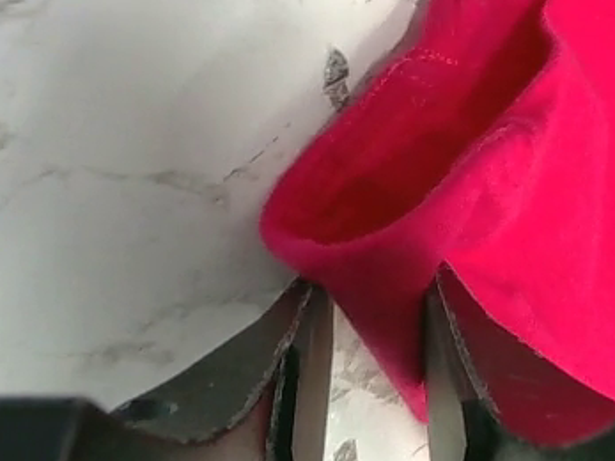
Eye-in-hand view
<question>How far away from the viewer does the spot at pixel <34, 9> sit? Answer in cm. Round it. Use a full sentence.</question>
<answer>The z-distance from the camera to the spot at pixel <34, 9> is 12 cm.</answer>
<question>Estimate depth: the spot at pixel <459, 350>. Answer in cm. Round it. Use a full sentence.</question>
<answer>Measured from the camera, the spot at pixel <459, 350> is 9 cm away.</answer>
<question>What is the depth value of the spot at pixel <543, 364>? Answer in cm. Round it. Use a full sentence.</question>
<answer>Looking through the camera, the spot at pixel <543, 364> is about 9 cm away.</answer>
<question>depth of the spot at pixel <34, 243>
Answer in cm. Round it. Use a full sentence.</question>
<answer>The spot at pixel <34, 243> sits 12 cm from the camera.</answer>
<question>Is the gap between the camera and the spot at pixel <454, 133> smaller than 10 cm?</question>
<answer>no</answer>
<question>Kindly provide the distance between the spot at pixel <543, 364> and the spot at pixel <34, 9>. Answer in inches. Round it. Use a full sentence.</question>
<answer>distance from the spot at pixel <543, 364> to the spot at pixel <34, 9> is roughly 4 in</answer>
